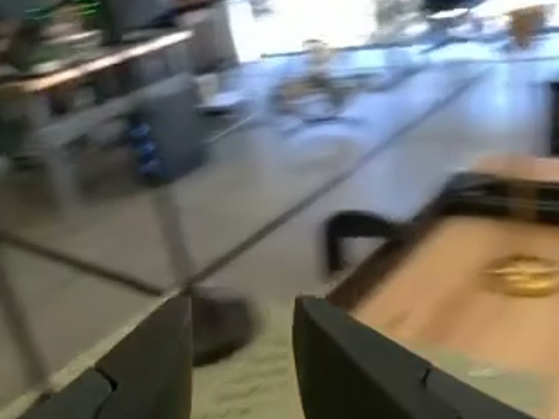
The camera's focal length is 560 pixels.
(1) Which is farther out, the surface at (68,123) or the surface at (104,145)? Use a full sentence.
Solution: In this photo, of the surface at (68,123) and the surface at (104,145), the more distant one is the surface at (104,145).
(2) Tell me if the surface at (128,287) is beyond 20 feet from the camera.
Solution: no
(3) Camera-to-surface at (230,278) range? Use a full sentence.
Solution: The distance between the camera and the surface at (230,278) comes out to 7.8 feet.
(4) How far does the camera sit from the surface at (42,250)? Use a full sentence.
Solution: The camera is separated from the surface at (42,250) by 9.9 feet.
